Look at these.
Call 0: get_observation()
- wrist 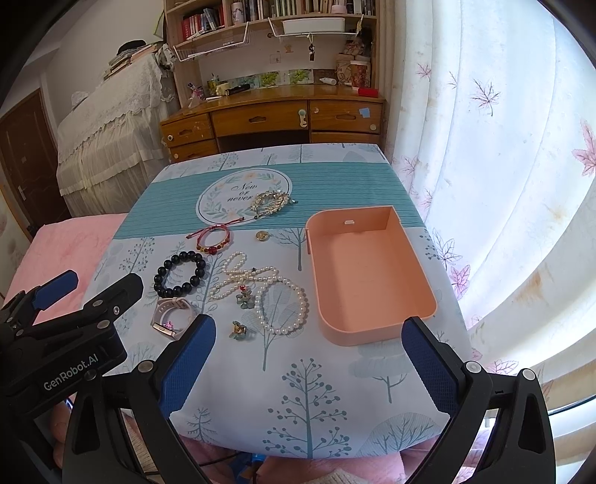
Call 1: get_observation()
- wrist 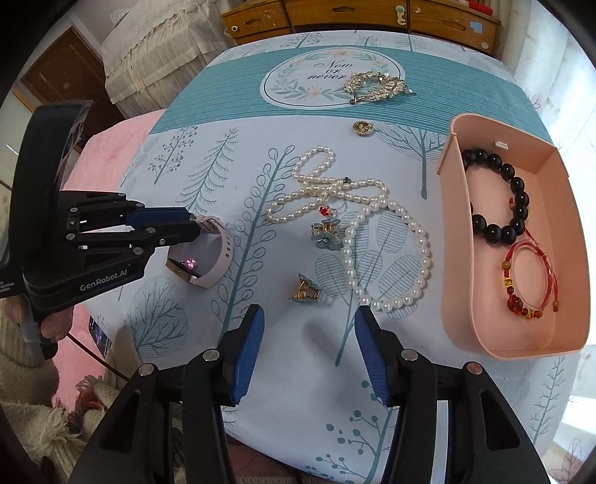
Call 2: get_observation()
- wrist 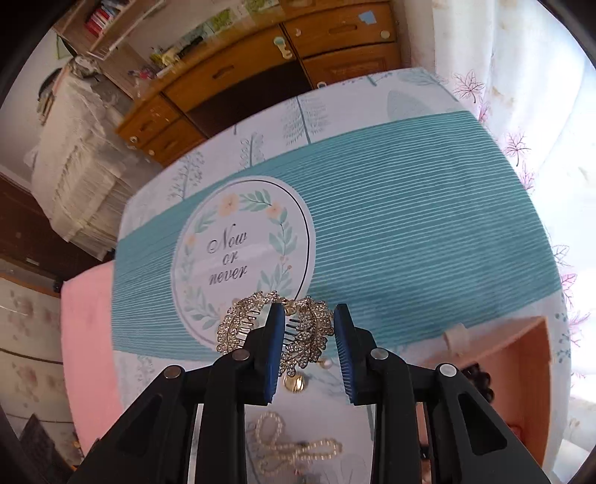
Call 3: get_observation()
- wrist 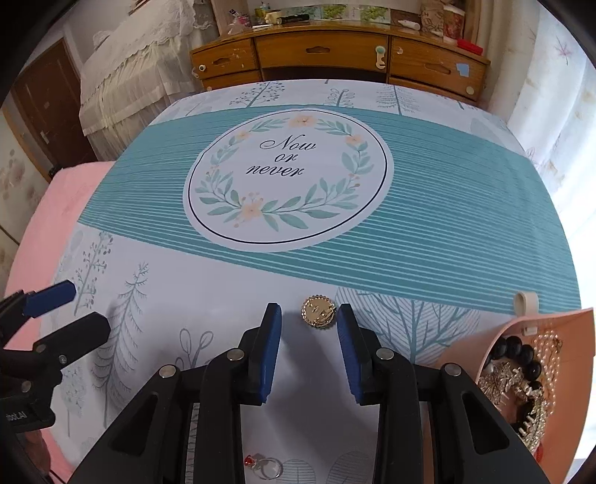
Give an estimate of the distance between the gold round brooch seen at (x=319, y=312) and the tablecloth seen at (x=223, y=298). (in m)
around 0.064 m

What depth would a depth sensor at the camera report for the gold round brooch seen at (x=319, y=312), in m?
around 0.130 m

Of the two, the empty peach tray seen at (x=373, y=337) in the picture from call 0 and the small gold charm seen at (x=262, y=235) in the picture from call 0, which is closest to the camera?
the empty peach tray

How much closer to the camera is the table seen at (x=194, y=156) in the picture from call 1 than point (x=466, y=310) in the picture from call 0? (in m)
0.087 m

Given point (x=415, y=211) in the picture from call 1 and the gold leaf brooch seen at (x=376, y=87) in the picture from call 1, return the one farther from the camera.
the gold leaf brooch seen at (x=376, y=87) in the picture from call 1

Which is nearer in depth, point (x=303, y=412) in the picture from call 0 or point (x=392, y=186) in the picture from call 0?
point (x=303, y=412) in the picture from call 0

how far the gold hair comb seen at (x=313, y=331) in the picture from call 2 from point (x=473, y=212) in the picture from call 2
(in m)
around 0.175 m

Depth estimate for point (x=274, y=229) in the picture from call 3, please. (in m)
around 0.163 m

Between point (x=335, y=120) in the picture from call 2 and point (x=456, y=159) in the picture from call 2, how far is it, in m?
around 0.153 m

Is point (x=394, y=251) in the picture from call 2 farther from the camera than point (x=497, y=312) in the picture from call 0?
no

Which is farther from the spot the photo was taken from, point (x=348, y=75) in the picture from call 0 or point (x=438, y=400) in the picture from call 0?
point (x=348, y=75) in the picture from call 0

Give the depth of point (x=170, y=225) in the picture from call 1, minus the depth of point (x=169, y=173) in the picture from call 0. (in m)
-0.420 m

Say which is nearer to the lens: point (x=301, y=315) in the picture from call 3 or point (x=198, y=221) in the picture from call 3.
point (x=301, y=315) in the picture from call 3

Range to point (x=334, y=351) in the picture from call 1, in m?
around 0.144 m

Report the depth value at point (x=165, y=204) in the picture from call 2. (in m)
around 0.328 m

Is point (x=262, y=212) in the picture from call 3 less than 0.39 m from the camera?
yes

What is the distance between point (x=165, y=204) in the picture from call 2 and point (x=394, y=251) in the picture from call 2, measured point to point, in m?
around 0.357 m

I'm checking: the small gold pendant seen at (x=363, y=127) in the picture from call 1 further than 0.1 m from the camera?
yes

